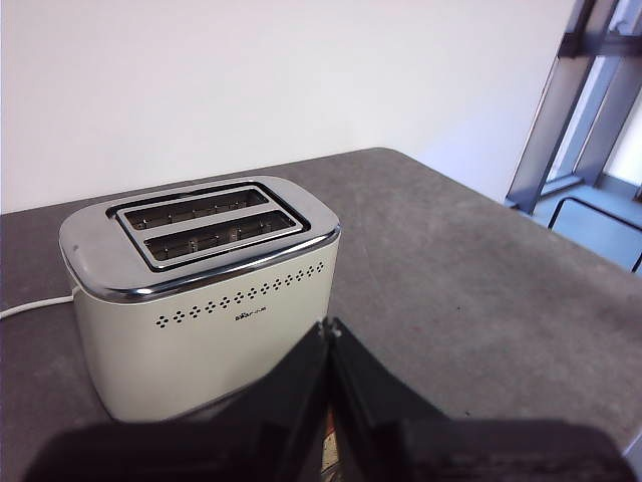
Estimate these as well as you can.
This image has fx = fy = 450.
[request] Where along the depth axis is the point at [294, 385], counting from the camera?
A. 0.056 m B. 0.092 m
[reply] B. 0.092 m
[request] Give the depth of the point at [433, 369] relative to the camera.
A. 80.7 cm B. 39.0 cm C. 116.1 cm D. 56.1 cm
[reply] D. 56.1 cm
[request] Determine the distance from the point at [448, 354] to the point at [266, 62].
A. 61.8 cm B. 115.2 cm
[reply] A. 61.8 cm
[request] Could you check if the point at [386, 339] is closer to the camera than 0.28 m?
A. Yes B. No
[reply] B. No
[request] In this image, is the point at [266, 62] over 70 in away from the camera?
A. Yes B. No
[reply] B. No
